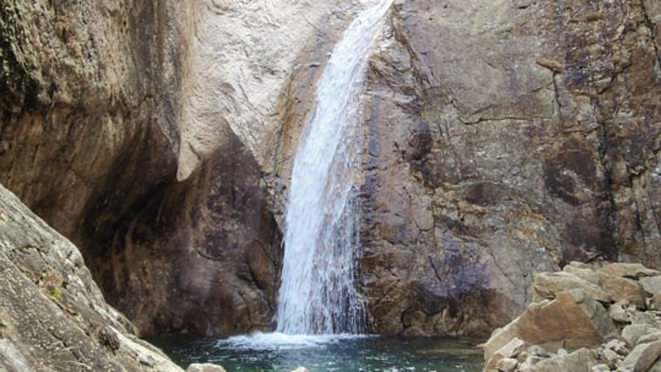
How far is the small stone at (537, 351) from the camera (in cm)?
812.5
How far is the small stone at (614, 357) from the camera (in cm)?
727.7
